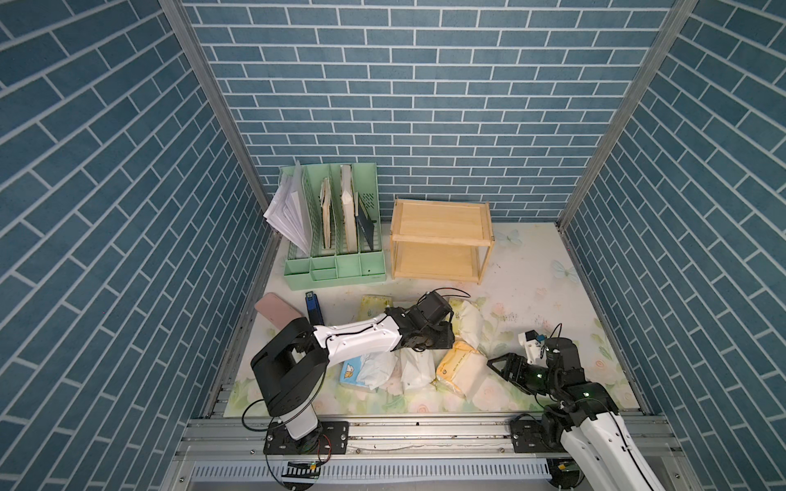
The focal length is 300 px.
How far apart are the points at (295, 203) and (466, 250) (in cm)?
62.2
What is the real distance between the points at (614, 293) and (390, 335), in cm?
80.9
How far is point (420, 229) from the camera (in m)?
0.93
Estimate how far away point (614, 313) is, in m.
0.98
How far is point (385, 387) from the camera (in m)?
0.83
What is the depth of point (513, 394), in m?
0.83
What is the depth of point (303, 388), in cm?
45.2
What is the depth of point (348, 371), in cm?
81.4
